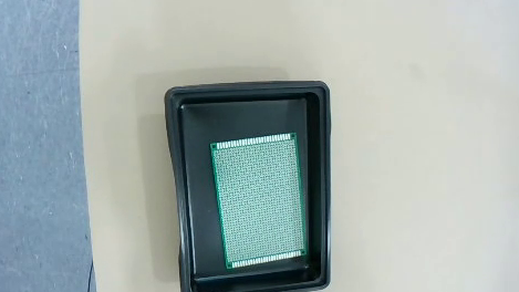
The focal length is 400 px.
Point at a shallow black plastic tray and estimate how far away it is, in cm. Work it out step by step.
Location: (207, 114)
Opposite edges: (177, 196), (329, 184)
Span in pixels = sqrt((329 - 177)^2 + (196 - 184)^2) = 152 px
Physical span ≈ 13.3 cm
Distance = focal length * physical span / span in pixels = 400 * 13.3 / 152 = 35.0 cm
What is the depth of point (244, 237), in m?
0.366
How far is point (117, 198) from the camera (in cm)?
35.1
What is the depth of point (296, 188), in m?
0.362
